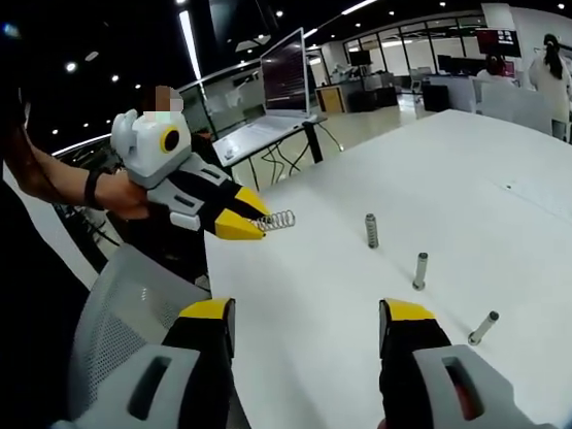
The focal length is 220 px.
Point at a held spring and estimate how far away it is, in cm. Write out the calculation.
Pixel: (276, 222)
Edges: (256, 225), (294, 217)
Apparent span = sqrt((294 - 256)^2 + (225 - 217)^2) = 39 px
Actual span ≈ 3.9 cm
Depth = focal length * actual span / apparent span = 220 * 3.9 / 39 = 22.0 cm
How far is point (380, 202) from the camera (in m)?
0.404
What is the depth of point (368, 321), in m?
0.223
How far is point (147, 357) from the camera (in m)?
0.047
